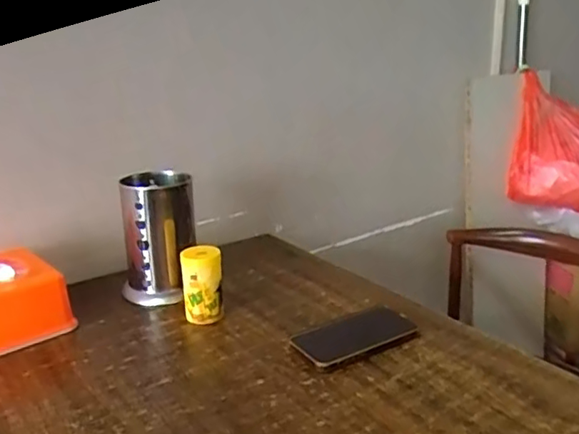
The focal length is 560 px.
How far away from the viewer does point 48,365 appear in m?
0.600

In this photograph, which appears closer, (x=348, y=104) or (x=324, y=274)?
(x=324, y=274)

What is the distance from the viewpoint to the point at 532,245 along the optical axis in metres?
1.082

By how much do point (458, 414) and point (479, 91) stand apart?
2.830ft

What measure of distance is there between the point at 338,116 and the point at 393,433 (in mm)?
687

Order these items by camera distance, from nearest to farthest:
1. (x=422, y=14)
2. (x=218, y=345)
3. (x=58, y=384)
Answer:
(x=58, y=384) < (x=218, y=345) < (x=422, y=14)

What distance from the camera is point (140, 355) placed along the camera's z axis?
2.048ft

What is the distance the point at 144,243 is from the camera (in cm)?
69.8

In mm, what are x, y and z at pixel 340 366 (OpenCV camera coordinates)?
(54, 157, 593)

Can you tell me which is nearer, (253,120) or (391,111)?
(253,120)

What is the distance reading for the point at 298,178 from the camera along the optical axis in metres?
1.094

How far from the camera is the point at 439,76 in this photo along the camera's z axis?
1201mm

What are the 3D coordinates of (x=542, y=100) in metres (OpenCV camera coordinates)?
(0.587, -0.270, 1.299)

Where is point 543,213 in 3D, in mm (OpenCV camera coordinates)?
(627, -10, 1384)

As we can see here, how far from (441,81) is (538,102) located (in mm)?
260

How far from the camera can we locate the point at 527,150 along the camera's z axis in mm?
1289

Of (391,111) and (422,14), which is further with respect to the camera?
(391,111)

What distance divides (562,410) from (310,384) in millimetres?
236

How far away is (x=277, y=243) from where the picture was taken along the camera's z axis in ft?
2.957

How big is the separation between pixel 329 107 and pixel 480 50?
0.424m

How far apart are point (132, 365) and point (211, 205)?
0.370 metres

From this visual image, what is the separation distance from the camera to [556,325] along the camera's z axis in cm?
157.4

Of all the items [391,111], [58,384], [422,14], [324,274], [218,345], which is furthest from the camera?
[391,111]
